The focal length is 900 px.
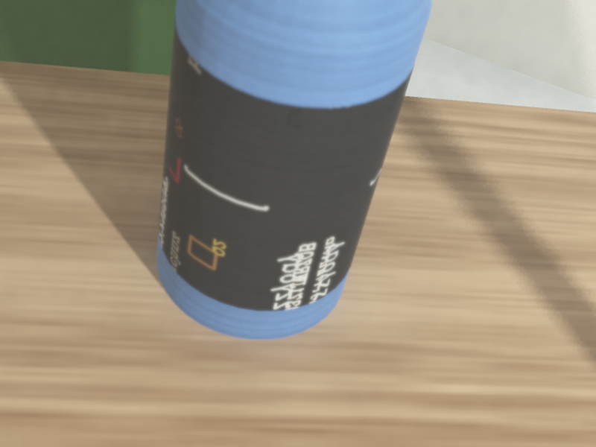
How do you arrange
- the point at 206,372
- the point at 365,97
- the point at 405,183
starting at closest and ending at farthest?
the point at 365,97 < the point at 206,372 < the point at 405,183

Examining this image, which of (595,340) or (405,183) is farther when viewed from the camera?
(405,183)

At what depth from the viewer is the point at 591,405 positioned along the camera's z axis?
0.287m

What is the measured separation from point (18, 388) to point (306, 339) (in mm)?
88

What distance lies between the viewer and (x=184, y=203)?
25.5cm

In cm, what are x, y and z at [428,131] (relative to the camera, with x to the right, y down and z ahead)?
(5.4, -3.8, 36.9)

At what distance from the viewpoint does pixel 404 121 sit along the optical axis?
1.218ft

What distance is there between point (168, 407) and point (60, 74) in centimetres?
15.8

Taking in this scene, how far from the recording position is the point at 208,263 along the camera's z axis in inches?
10.32

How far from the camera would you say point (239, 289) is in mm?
265

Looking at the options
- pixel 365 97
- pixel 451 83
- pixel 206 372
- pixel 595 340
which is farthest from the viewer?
pixel 451 83

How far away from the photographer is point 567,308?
1.031 feet

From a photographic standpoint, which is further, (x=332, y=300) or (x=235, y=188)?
(x=332, y=300)

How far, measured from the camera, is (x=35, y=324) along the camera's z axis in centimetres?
27.3

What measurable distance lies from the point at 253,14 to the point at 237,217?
62mm

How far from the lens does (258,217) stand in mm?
243

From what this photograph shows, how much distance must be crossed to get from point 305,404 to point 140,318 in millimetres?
58

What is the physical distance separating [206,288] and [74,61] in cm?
20.7

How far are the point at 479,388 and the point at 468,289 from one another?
0.041 m

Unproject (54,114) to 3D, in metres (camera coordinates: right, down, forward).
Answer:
(-0.092, -0.041, 0.339)

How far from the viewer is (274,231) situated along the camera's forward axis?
0.808 feet

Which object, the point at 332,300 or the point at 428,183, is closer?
the point at 332,300

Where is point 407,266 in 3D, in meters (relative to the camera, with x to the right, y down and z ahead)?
(0.039, 0.015, 0.315)
